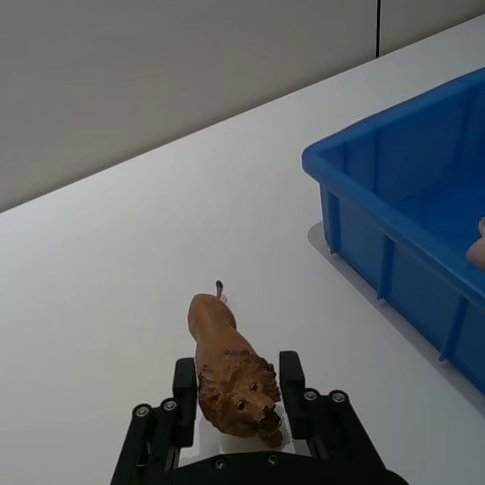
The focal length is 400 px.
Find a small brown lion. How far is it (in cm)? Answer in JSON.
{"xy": [237, 386], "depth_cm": 15.4}
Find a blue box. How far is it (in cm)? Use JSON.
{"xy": [410, 177], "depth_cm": 27.0}
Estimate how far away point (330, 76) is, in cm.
47.9
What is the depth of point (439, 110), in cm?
24.6
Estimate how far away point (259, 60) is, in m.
0.432
